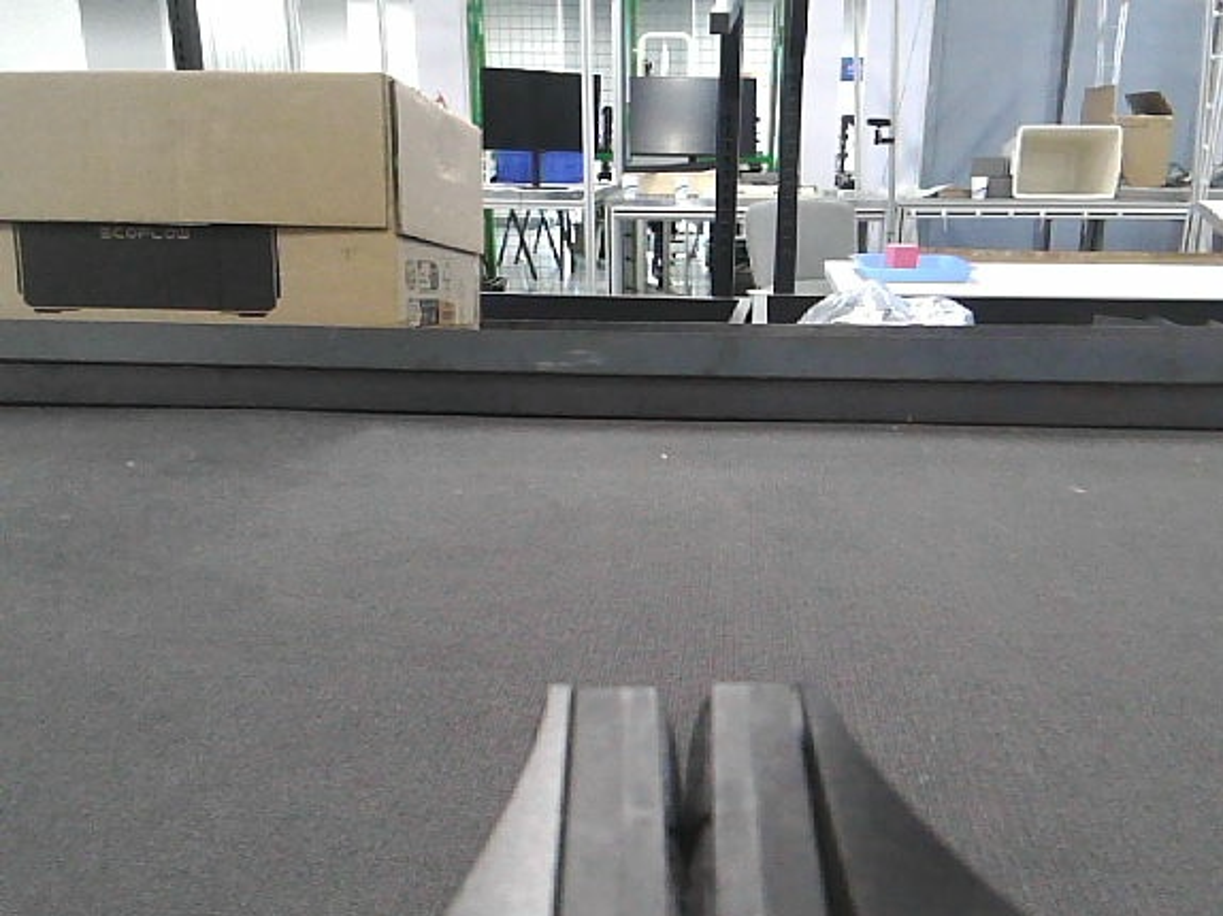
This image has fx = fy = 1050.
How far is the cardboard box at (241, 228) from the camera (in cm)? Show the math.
Real span ≈ 21.3 cm
Edge pixels: (241, 73), (241, 316)
Span in pixels = 316 − 73 = 243 px
Distance = focal length × real span / span in pixels = 1050 × 21.3 / 243 = 92.0 cm
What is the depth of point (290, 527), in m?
0.66
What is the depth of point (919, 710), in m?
0.45
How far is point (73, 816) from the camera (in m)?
0.37
